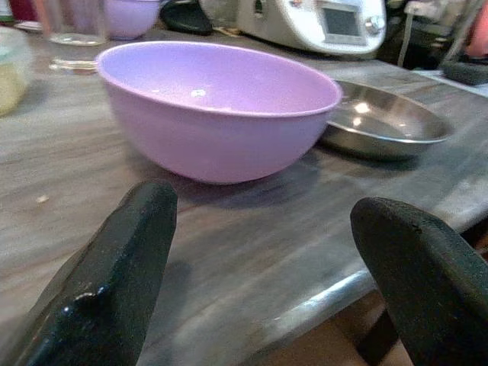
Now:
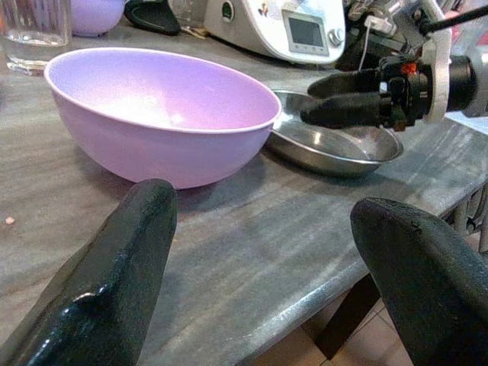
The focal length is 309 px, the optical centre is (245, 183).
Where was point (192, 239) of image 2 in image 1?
[218, 220]
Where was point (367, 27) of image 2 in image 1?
[409, 14]
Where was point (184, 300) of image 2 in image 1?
[207, 279]
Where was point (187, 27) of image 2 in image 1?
[220, 27]
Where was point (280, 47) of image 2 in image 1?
[314, 39]
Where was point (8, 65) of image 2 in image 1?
[50, 66]
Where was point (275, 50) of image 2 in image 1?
[310, 43]
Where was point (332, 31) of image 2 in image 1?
[369, 19]
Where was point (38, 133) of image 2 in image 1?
[74, 123]
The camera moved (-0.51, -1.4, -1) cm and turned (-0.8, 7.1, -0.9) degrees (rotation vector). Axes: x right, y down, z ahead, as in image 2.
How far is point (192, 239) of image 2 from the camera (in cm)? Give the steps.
Same point in image 1: (218, 220)
Lens distortion: small
With the camera's turn undone = (218, 220) rotated by (0.8, -7.1, 0.9) degrees = (178, 216)
Parallax in y = 216 - 239 = -23 px
Pixels from centre = 216 - 183 = 33 px
Depth = (focal length * move down - pixels from centre * move ahead) / parallax = (309 * (-1.4) - 33 * (-1)) / (-23) = (-432.6 - (-33)) / (-23) = -399.6 / (-23) = 17.4 cm
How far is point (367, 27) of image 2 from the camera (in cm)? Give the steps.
Same point in image 1: (409, 14)
Lens distortion: small
With the camera's turn undone = (409, 14) rotated by (0.8, -7.1, 0.9) degrees = (366, 20)
Parallax in y = 20 - 27 = -7 px, too small to triangulate
Estimated depth: about 84.8 cm
